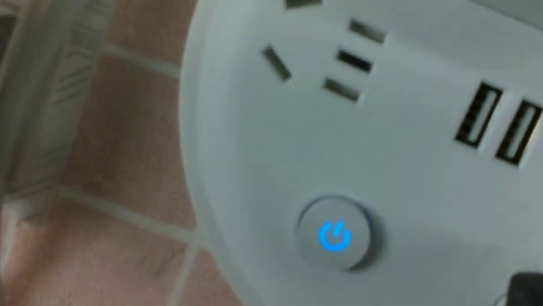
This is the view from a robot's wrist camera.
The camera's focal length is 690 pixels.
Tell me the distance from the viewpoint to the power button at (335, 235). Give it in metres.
0.141
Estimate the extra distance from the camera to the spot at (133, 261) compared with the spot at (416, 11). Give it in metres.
0.048
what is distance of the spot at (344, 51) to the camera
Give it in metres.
0.138
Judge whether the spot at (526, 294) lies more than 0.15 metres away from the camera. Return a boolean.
False
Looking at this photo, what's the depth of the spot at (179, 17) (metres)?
0.173
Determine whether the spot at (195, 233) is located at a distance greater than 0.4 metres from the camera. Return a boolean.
False
